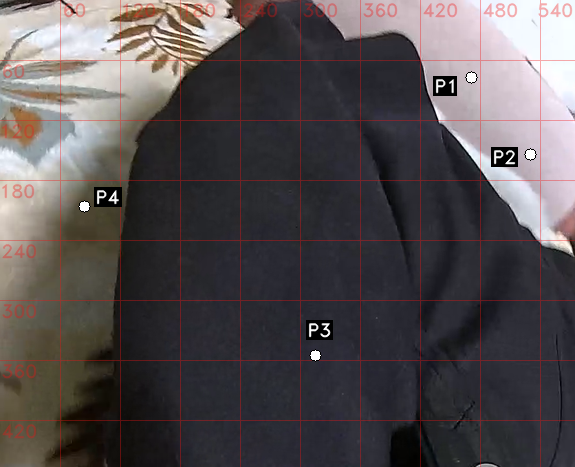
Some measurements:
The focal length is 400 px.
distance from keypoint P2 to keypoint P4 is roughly 674 mm
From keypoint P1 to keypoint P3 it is 575 mm.
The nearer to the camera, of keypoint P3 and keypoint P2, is keypoint P3.
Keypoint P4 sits 190 mm from the camera.
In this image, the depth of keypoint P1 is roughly 524 mm.
